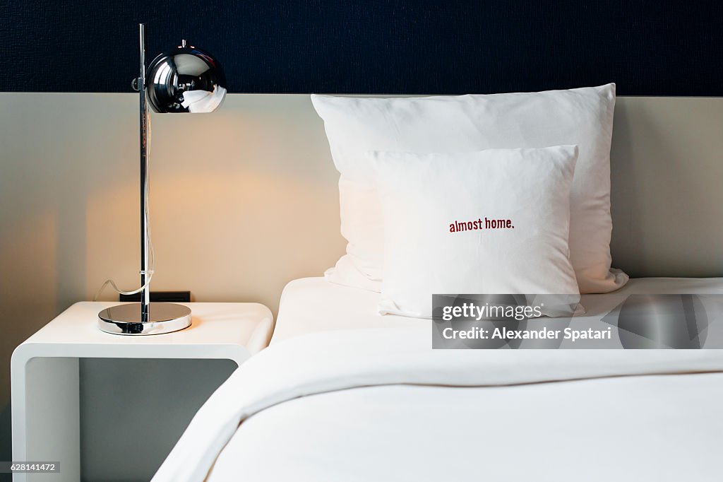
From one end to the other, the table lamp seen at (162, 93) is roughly 0.65 m.
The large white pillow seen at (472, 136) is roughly 0.64 m across.
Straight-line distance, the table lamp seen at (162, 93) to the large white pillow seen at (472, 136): 0.70 m.
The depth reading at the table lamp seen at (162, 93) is 2.35 m.
